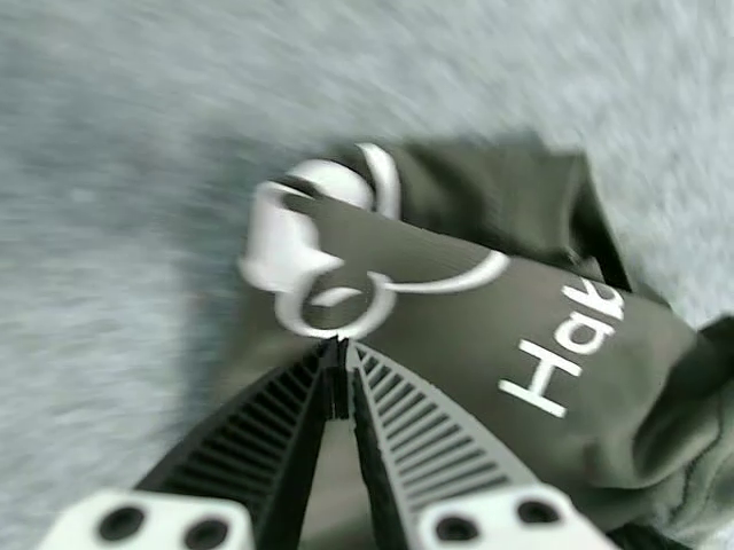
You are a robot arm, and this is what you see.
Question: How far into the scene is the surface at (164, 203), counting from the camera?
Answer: Around 16.9 cm.

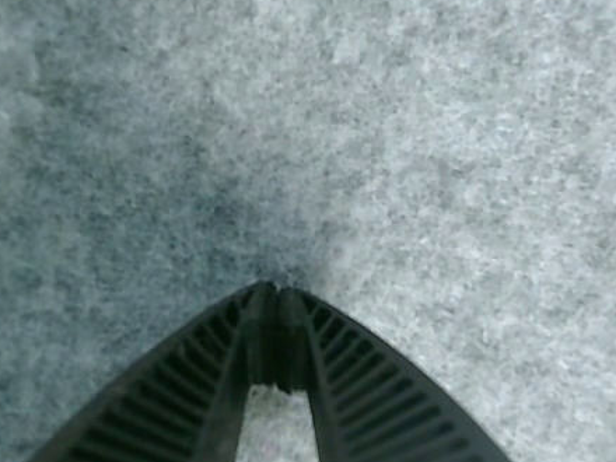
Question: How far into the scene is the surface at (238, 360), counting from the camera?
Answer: Around 11.0 cm.

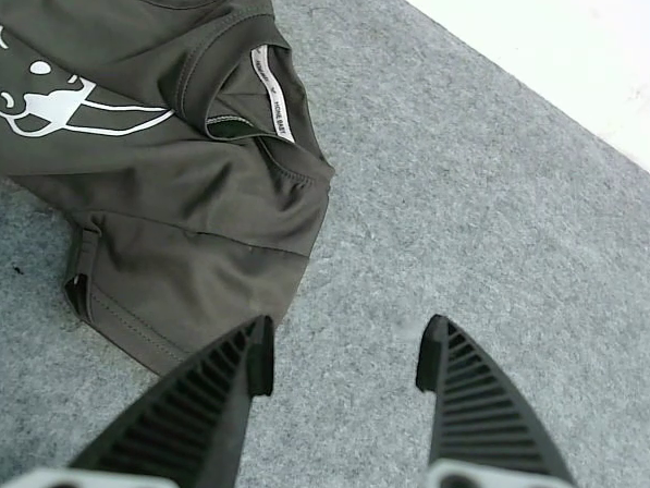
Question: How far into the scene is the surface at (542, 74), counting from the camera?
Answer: Around 52.5 cm.

